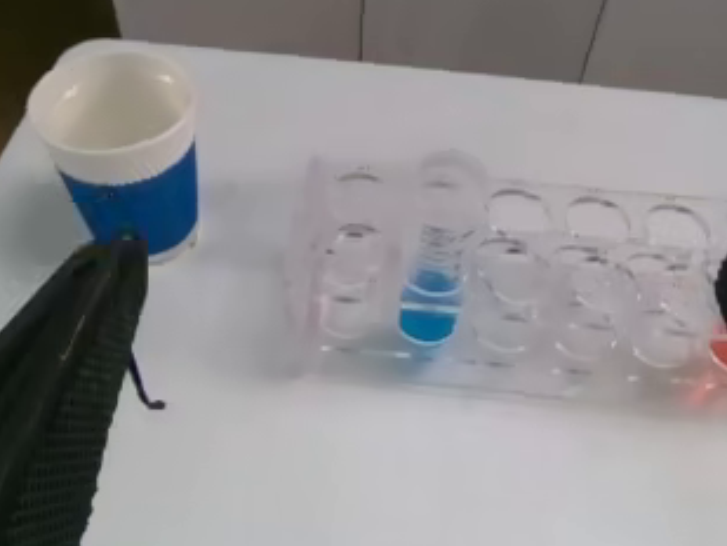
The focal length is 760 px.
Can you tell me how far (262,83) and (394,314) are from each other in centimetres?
23.5

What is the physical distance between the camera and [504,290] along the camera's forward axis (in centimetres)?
33.3

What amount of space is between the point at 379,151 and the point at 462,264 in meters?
0.157

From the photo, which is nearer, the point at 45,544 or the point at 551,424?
the point at 45,544

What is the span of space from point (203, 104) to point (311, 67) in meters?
0.080

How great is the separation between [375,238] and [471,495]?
12.2 centimetres

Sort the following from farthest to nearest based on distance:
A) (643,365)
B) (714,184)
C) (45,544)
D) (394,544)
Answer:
(714,184) > (643,365) > (394,544) > (45,544)

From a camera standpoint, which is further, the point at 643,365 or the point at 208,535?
the point at 643,365

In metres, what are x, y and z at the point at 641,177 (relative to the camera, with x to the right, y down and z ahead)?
(0.169, -0.058, 0.464)

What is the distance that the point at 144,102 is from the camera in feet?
1.221

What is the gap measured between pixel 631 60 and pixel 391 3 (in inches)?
16.05

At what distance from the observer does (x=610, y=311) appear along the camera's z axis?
1.100ft

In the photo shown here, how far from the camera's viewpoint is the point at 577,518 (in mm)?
333

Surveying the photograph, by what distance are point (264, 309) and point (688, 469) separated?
0.717 ft

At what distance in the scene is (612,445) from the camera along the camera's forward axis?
1.162ft

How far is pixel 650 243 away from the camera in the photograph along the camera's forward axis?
35.0cm

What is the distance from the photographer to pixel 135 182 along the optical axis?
1.165ft

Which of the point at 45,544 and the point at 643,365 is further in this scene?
the point at 643,365

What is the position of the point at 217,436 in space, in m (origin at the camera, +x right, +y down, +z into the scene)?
(-0.068, 0.076, 0.351)

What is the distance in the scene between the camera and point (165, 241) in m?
0.399

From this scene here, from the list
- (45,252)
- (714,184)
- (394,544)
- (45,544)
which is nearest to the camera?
(45,544)

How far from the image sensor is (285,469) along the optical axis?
1.123 feet

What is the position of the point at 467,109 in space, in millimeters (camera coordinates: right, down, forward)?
(67, -106, 497)
